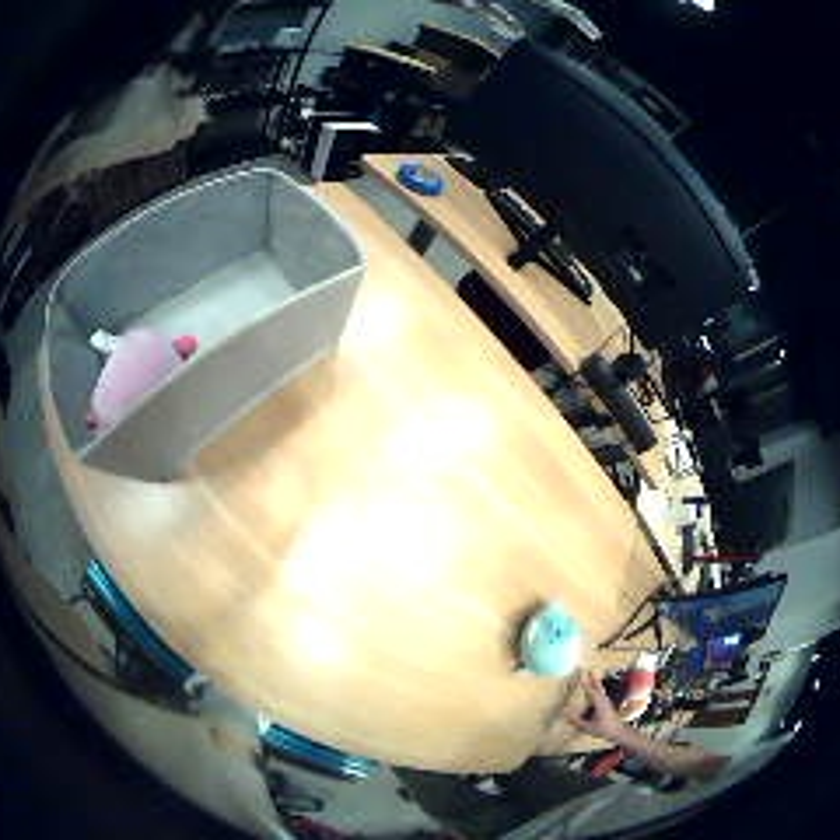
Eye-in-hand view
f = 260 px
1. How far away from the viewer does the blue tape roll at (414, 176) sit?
0.505m
